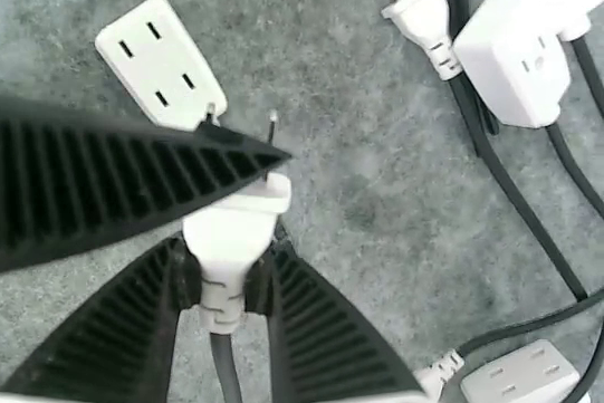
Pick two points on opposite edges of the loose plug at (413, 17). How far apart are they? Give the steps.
Physical size ~ 2.2 cm
Edge pixels: (392, 21), (447, 11)
Size in the image = sqrt((447 - 392)**2 + (21 - 11)**2) = 56 px
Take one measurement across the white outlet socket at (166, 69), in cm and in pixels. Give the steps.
Physical size ~ 3.0 cm
Edge pixels: (130, 93), (198, 48)
Size in the image = sqrt((198 - 130)**2 + (93 - 48)**2) = 82 px
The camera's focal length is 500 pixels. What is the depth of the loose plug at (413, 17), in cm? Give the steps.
Depth = focal length * physical size / size in the image = 500 * 2.2 / 56 = 19.6 cm
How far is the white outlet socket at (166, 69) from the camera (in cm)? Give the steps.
Depth = focal length * physical size / size in the image = 500 * 3.0 / 82 = 18.3 cm
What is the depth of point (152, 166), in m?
0.096
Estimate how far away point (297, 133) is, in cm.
21.6
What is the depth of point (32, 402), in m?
0.075
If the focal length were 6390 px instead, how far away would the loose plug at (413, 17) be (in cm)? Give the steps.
Depth = focal length * physical size / size in the image = 6390 * 2.2 / 56 = 251.0 cm
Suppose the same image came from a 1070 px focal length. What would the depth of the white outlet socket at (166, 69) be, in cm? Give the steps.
Depth = focal length * physical size / size in the image = 1070 * 3.0 / 82 = 39.1 cm
